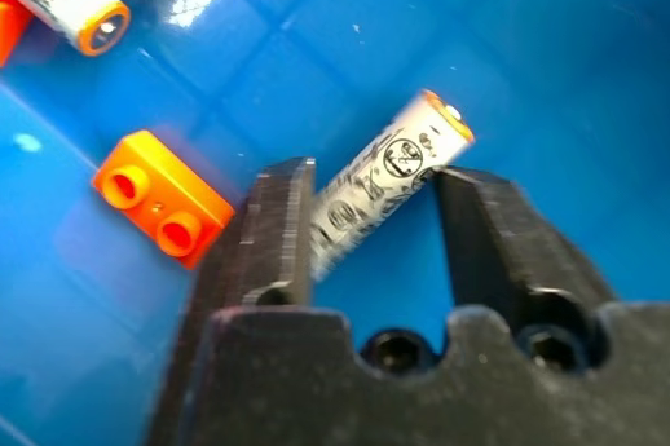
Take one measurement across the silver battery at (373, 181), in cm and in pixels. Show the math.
Physical size ≈ 1.5 cm
Endpoints: (353, 159), (397, 207)
Apparent size = √((397 − 353)² + (207 − 159)²) = 65 px
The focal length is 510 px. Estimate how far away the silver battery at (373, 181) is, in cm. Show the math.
Depth = focal length × physical size / apparent size = 510 × 1.5 / 65 = 11.8 cm
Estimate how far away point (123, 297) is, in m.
0.13
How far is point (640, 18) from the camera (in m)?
0.11
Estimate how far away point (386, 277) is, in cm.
13.2
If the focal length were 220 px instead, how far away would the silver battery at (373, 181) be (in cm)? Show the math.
Depth = focal length × physical size / apparent size = 220 × 1.5 / 65 = 5.1 cm
